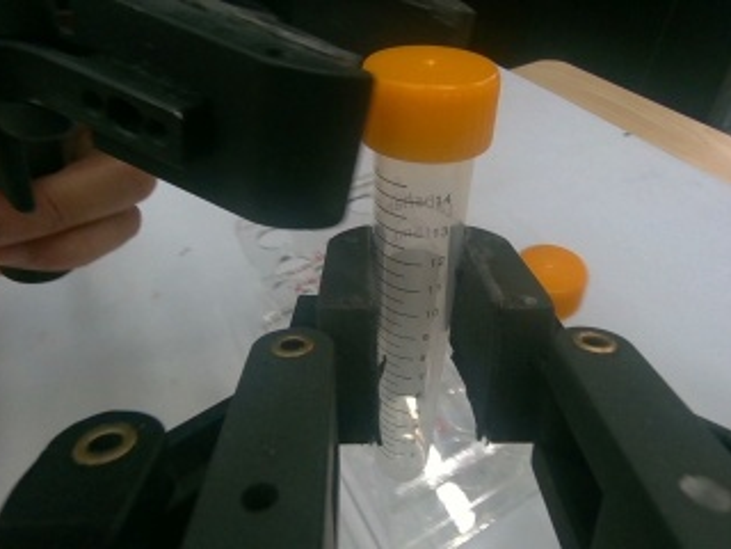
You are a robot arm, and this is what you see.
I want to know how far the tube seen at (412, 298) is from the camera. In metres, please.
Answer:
0.090 m
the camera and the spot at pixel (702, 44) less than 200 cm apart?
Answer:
Yes
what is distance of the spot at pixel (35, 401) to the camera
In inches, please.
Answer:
10.3 in
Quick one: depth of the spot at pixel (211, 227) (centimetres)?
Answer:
35.7 cm
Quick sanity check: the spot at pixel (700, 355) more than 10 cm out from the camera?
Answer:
Yes
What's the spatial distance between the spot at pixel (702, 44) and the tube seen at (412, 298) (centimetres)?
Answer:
146.9 cm
